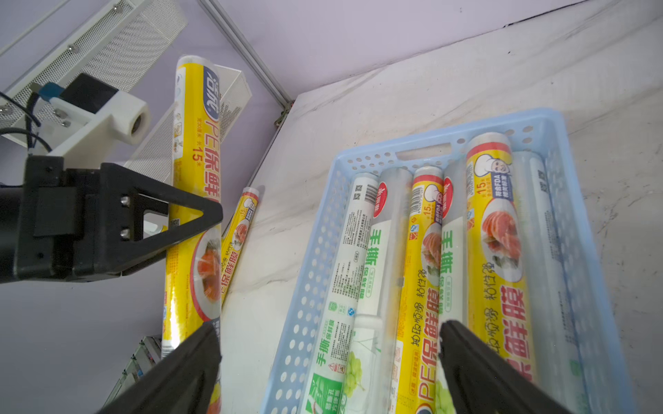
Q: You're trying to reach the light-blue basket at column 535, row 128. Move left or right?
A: I'm going with right.
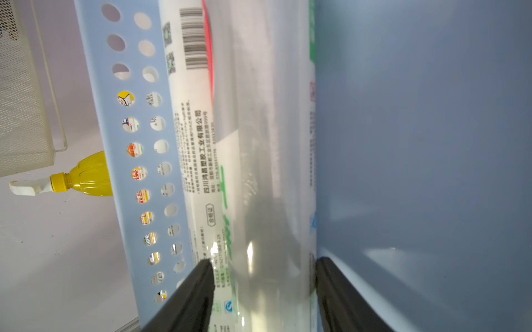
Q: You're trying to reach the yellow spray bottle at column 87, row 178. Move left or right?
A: I'm going with left.
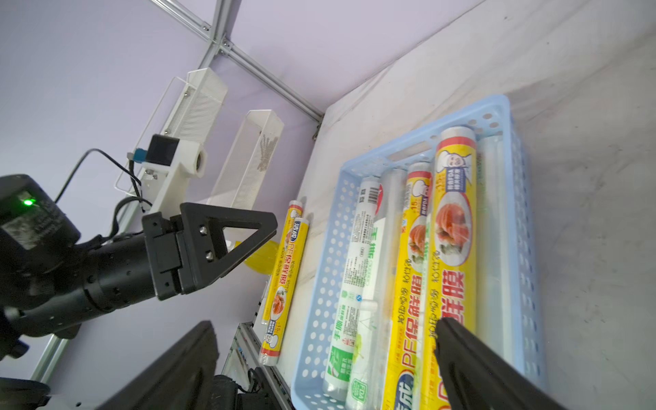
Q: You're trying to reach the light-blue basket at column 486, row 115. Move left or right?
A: I'm going with right.
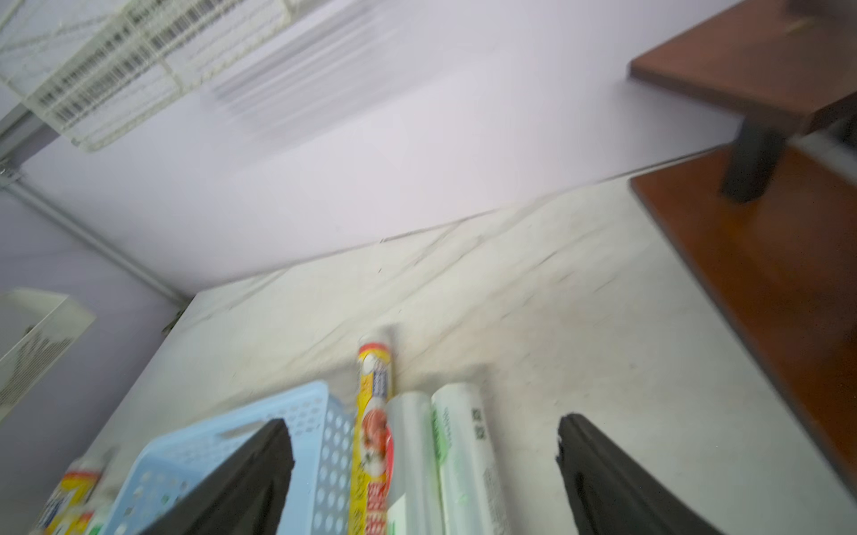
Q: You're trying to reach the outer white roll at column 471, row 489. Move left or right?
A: I'm going with right.
